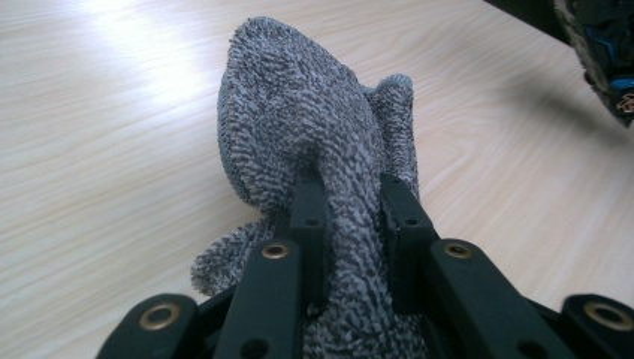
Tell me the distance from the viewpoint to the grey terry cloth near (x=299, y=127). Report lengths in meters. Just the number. 0.093
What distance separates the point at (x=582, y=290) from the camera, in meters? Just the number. 0.181
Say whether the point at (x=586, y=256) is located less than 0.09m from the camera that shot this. No
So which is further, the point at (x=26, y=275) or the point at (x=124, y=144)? point at (x=124, y=144)
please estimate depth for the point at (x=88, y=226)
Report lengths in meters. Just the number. 0.151
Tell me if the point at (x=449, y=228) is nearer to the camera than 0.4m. Yes
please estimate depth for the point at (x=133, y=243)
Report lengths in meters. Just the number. 0.150
